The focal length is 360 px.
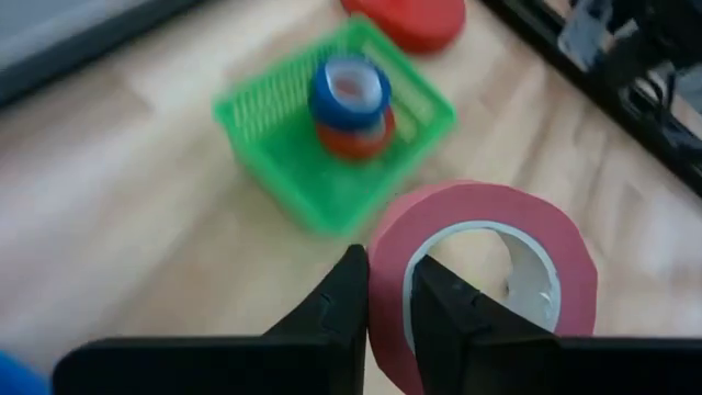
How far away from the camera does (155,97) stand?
1.009 ft

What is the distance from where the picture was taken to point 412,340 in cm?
9.1

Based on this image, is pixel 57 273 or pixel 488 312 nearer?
pixel 488 312

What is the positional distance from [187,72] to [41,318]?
0.737ft

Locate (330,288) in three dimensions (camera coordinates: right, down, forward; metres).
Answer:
(-0.005, 0.019, 0.078)

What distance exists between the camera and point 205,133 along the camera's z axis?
310mm

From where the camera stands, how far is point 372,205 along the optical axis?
289mm

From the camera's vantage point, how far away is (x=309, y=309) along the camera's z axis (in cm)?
6.8

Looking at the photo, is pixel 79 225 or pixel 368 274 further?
pixel 79 225

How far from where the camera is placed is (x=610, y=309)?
0.38 meters

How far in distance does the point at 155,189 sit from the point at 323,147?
5.64 inches

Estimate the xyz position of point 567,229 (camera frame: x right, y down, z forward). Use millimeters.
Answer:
(62, 8, 103)

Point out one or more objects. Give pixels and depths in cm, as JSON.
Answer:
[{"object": "green bin", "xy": [329, 144], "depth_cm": 31.5}, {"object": "blue tape roll", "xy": [349, 91], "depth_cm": 28.9}]

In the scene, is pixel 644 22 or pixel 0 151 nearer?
pixel 0 151

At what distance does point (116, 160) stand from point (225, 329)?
0.16m

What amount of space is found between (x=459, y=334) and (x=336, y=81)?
0.26 metres

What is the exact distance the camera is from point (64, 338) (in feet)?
0.74

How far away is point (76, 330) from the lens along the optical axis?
0.749ft
